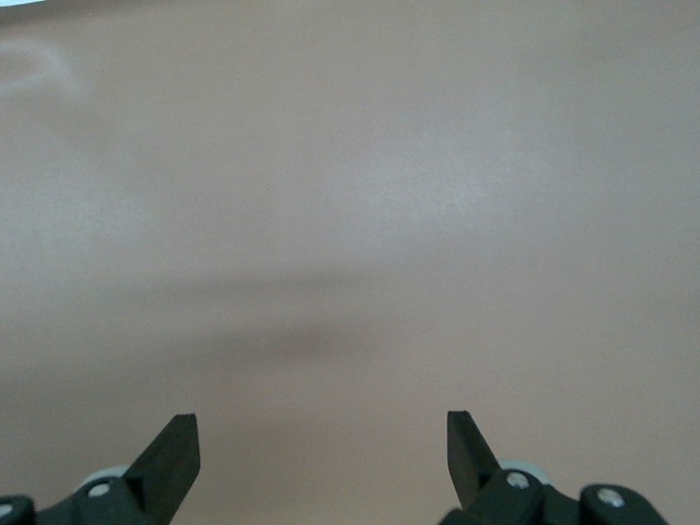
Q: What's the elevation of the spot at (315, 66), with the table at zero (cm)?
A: 0.0 centimeters
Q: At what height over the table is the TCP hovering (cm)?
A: 45.4 centimeters
